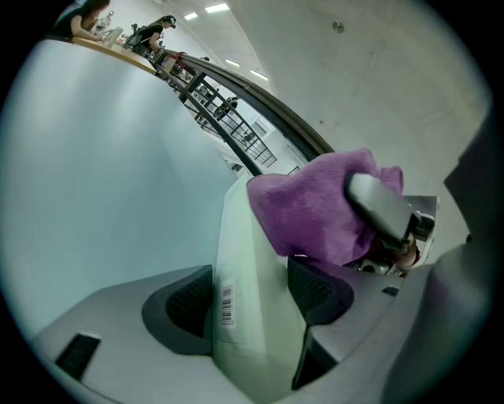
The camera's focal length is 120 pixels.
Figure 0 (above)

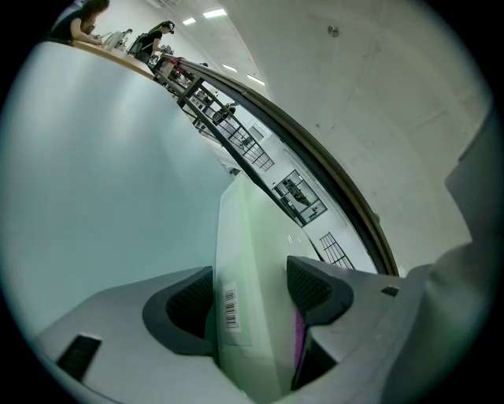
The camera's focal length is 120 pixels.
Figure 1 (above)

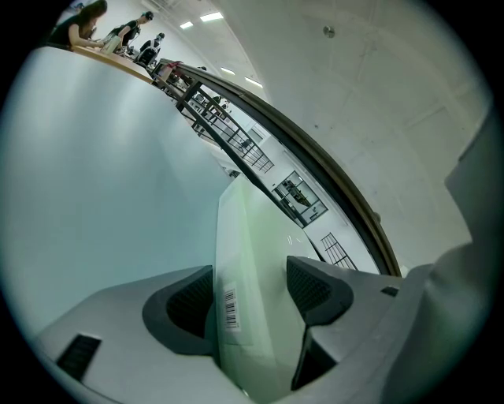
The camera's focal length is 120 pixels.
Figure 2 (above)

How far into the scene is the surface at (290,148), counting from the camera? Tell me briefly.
About 36.9 centimeters.
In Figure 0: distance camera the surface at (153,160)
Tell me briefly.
Estimated at 13.7 centimeters.
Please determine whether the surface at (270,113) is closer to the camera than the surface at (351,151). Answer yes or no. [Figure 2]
yes
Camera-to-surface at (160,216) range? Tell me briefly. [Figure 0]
Approximately 10.6 centimeters.
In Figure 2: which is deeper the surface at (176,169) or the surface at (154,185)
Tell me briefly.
The surface at (176,169) is deeper.
